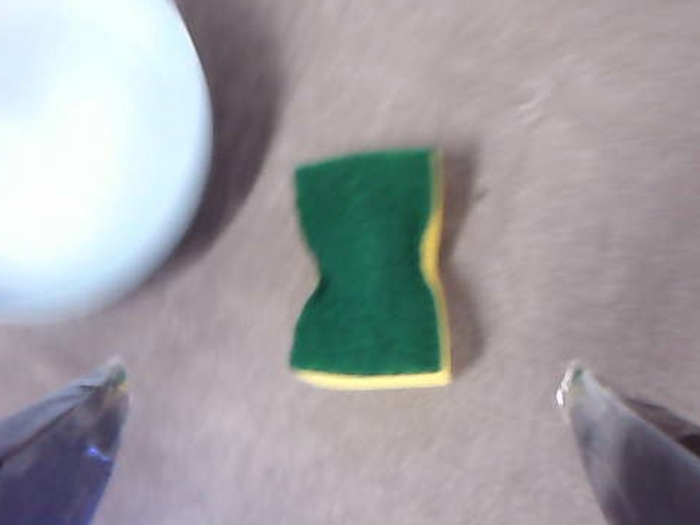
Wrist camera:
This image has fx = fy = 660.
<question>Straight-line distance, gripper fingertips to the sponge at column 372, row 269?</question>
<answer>14.9 cm</answer>
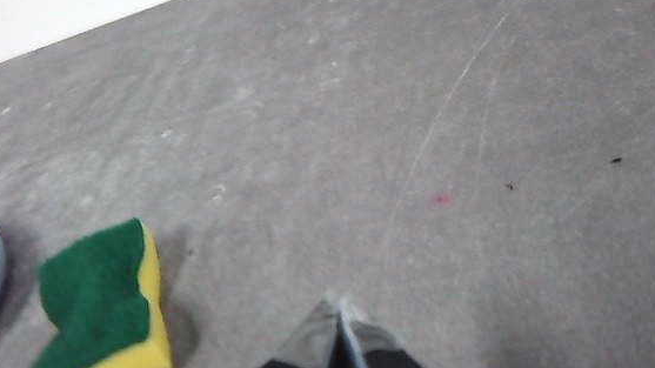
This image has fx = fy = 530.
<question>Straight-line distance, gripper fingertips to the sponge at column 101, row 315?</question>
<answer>18.2 cm</answer>
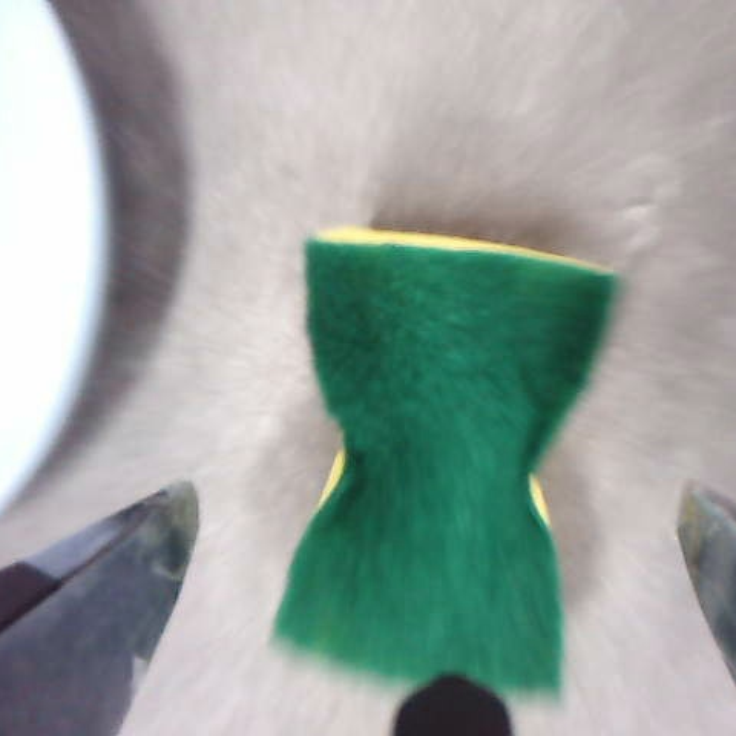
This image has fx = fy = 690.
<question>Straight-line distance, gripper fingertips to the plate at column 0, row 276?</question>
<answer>13.0 cm</answer>
